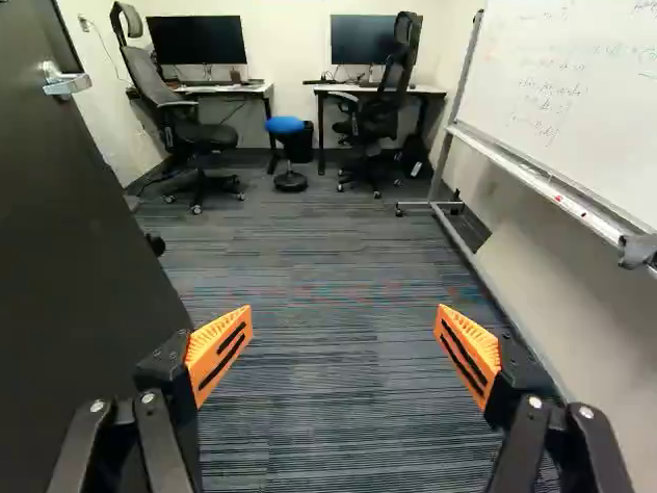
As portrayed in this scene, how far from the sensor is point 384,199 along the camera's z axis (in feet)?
7.327

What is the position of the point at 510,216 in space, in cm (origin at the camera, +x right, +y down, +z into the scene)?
(98.3, -16.3, 129.3)

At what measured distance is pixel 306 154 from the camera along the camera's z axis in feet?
9.554

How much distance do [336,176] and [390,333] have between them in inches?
74.31

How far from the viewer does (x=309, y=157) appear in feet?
9.728

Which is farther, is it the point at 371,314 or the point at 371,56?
the point at 371,56

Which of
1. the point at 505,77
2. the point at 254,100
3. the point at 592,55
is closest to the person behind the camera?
the point at 592,55

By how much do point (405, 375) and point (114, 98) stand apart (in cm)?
293.1

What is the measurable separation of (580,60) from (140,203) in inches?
109.96

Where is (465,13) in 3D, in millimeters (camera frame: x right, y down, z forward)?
(1122, -1916, 2008)

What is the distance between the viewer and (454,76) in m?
2.146

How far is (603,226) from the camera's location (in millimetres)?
660

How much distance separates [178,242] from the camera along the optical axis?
5.603ft

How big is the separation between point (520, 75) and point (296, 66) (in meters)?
2.199

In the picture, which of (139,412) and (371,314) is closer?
(139,412)

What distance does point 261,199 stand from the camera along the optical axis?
222.6 centimetres

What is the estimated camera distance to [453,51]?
7.094 feet

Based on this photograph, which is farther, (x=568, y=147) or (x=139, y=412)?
(x=568, y=147)

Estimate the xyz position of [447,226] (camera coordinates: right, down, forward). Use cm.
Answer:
(82.2, -14.4, 167.7)

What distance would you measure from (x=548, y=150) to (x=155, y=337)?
1.511 metres

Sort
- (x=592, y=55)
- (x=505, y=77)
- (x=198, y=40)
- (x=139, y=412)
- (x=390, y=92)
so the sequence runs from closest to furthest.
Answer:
(x=139, y=412) < (x=592, y=55) < (x=505, y=77) < (x=390, y=92) < (x=198, y=40)

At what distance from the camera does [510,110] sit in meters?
1.095

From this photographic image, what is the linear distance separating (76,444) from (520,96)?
1.504 metres
